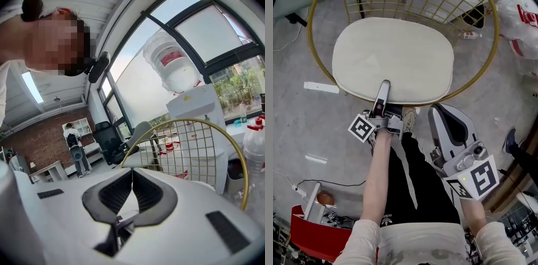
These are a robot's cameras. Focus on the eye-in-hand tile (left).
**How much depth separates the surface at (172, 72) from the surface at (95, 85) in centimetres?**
196 cm.

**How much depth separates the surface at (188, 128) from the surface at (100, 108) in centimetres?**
221 cm.

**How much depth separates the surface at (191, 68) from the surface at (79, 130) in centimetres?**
253 cm.

